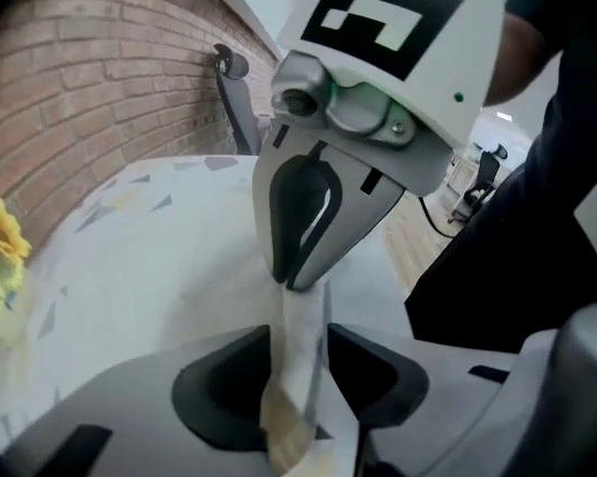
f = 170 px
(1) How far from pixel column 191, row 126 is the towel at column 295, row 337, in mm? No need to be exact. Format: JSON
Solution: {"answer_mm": 879}
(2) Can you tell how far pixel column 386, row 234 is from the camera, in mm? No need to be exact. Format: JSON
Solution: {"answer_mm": 1377}
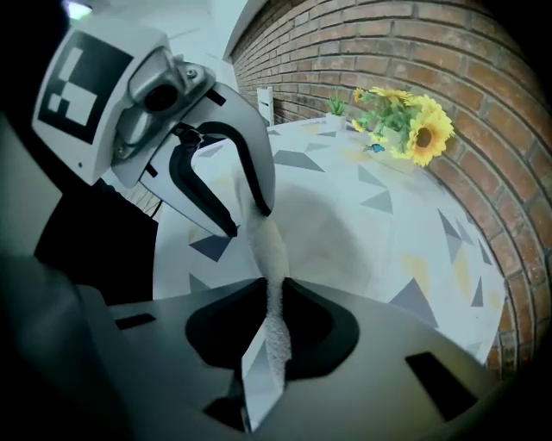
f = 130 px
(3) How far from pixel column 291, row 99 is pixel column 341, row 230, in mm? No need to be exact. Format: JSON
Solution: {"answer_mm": 825}
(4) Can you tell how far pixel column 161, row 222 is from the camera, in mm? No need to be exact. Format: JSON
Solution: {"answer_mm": 203}
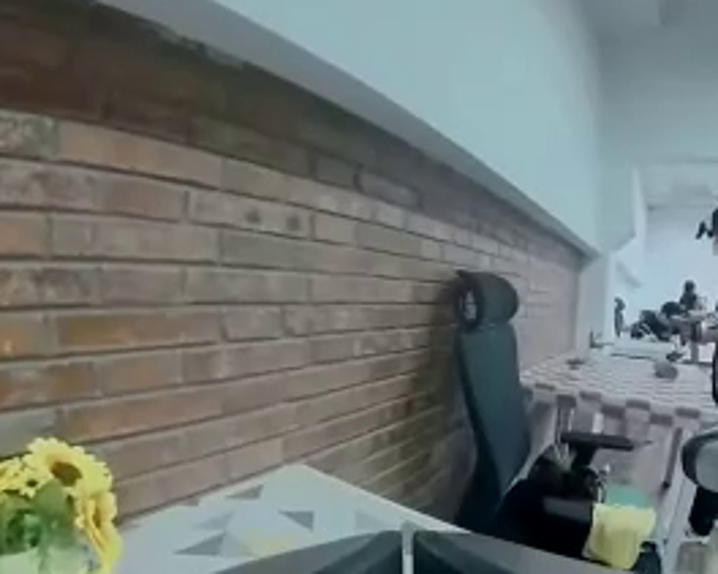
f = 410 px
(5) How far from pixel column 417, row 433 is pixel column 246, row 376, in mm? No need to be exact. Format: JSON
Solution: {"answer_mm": 589}
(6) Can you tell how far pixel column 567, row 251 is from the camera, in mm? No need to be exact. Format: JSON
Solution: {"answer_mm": 2333}
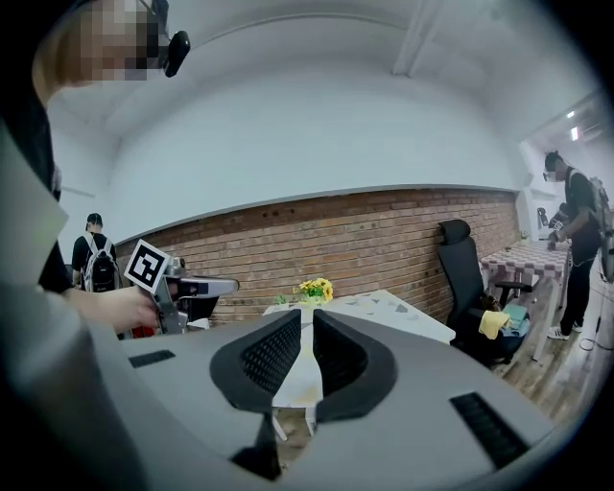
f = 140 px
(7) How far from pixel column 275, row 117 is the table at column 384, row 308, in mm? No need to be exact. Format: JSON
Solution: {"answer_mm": 1388}
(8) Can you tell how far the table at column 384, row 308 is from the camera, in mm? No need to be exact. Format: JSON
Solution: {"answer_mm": 650}
